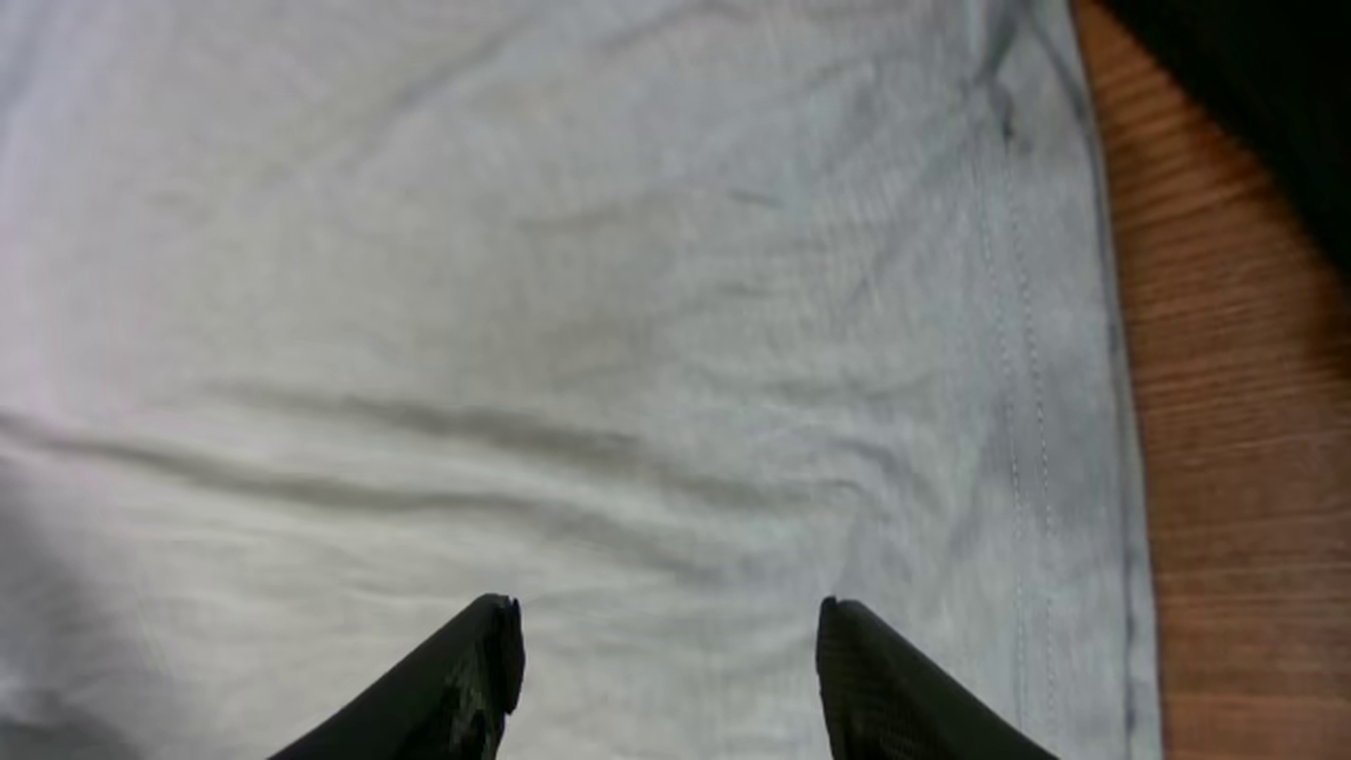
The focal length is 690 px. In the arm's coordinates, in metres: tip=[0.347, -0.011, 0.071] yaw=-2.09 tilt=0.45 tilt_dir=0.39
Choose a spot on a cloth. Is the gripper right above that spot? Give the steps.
Cloth: at (575, 305)
Going straight down, the gripper lands at: (789, 471)
Gap right in the picture ≈ -0.060 m
Gap up in the picture ≈ 0.040 m
Picture right, in the arm's axes = (cos(yaw), sin(yaw)) = (cos(-2.09), sin(-2.09)) = (-0.496, -0.868)
Picture up, in the arm's axes = (-sin(yaw), cos(yaw)) = (0.868, -0.496)
Move = gap right · picture right + gap up · picture up = -0.060 · (-0.496, -0.868) + 0.040 · (0.868, -0.496) = (0.064, 0.032) m
Target = tip + move = (0.347, -0.011) + (0.064, 0.032) = (0.411, 0.021) m
Length of the move = √(0.064² + 0.032²) = 0.072 m
Lined up (within 0.02 m)? 0.072 ≥ 0.02, so no
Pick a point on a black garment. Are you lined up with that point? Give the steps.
Black garment: at (1254, 53)
Going straight down, the gripper lands at: (789, 471)
Gap right in the picture ≈ 0.081 m
Gap up in the picture ≈ 0.088 m
Picture right, in the arm's axes = (cos(yaw), sin(yaw)) = (cos(-2.09), sin(-2.09)) = (-0.496, -0.868)
Picture up, in the arm's axes = (-sin(yaw), cos(yaw)) = (0.868, -0.496)
Move = gap right · picture right + gap up · picture up = 0.081 · (-0.496, -0.868) + 0.088 · (0.868, -0.496) = (0.036, -0.114) m
Target = tip + move = (0.347, -0.011) + (0.036, -0.114) = (0.383, -0.125) m
Length of the move = √(0.036² + (-0.114)²) = 0.120 m
Lined up (within 0.02 m)? 0.120 ≥ 0.02, so no
